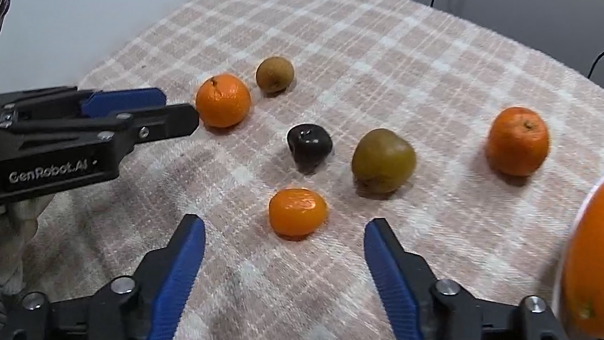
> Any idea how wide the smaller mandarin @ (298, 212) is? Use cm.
2.8 cm
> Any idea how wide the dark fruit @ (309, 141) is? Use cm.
2.3 cm
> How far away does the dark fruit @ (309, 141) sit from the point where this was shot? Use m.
Roughly 0.175 m.
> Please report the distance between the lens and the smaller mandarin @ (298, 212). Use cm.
Somewhere near 14.9 cm.
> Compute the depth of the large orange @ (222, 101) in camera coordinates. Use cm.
About 20.3 cm.
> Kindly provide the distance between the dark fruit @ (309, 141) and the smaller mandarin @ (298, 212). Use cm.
About 4.2 cm, straight-line.
